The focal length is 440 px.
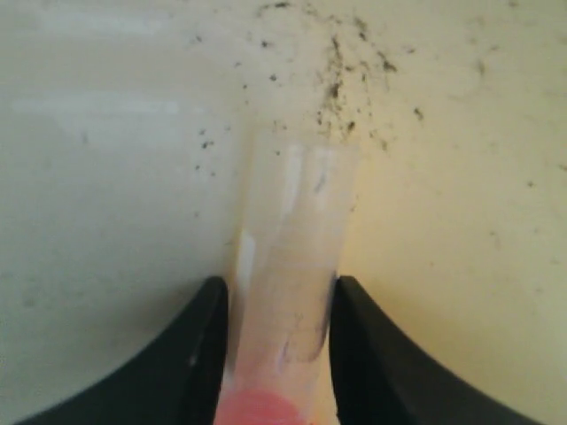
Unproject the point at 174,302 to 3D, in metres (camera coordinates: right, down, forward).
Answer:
(-0.028, 0.028, 0.113)

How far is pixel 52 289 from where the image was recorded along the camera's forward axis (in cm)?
10.3

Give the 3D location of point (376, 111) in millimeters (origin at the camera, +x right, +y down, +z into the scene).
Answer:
(25, -21, 114)

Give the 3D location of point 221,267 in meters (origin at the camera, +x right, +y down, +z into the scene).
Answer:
(-0.016, 0.020, 0.115)

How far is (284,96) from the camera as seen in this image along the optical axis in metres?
0.107

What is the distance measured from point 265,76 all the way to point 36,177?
2.19 inches

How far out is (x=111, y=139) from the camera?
98 mm

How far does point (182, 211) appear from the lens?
0.355 ft

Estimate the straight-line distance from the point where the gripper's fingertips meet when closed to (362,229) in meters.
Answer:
0.032

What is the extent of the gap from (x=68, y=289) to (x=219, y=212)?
3.9cm

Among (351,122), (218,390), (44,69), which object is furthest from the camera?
(351,122)

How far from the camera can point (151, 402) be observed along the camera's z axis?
63 millimetres

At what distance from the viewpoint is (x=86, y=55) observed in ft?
0.302

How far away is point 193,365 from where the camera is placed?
0.074m

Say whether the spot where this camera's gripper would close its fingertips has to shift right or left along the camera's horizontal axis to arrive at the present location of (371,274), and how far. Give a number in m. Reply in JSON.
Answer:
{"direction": "right", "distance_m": 0.026}

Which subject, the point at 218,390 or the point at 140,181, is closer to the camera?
the point at 218,390

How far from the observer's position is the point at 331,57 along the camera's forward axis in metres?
0.107

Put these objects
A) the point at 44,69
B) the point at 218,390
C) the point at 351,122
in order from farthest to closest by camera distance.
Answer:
1. the point at 351,122
2. the point at 44,69
3. the point at 218,390

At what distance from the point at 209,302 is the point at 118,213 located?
3.1 centimetres

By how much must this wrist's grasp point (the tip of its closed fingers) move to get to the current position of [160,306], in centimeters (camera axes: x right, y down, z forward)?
(-3.0, -0.3, -0.8)

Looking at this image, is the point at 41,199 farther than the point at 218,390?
Yes

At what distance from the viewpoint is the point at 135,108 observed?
9.8 cm

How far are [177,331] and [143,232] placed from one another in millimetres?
32

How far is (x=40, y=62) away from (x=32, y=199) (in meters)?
0.029

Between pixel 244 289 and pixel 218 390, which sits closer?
pixel 218 390
